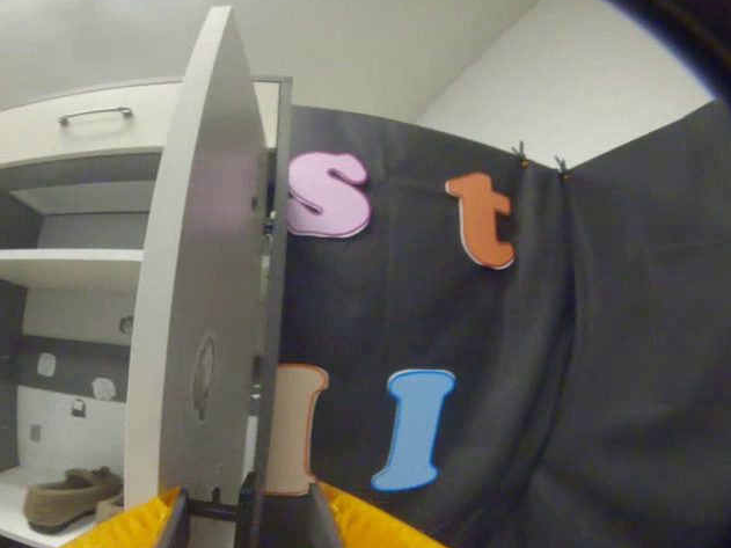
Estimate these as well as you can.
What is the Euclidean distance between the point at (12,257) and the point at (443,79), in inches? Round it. The distance is about 93 in.
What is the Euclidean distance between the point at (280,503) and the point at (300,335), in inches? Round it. The distance is about 15 in.
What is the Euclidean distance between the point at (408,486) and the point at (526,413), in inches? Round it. The distance is about 13 in.
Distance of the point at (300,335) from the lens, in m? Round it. It's 0.68 m away.
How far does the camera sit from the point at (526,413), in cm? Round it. Approximately 78 cm.
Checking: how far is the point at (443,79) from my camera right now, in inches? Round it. That's 79 in.
